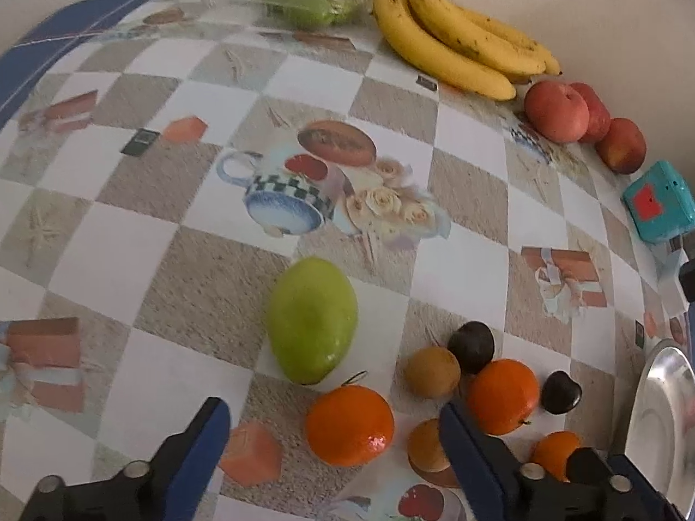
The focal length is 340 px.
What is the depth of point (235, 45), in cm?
21.7
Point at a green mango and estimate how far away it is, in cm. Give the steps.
Position in the image: (312, 327)
Endpoints: (290, 381), (330, 261)
Apparent span = √((330 − 290)² + (381 − 261)²) = 126 px
True span ≈ 5.2 cm
Distance = focal length × true span / apparent span = 340 × 5.2 / 126 = 14.0 cm
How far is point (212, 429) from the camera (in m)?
0.092
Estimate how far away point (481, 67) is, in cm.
23.1
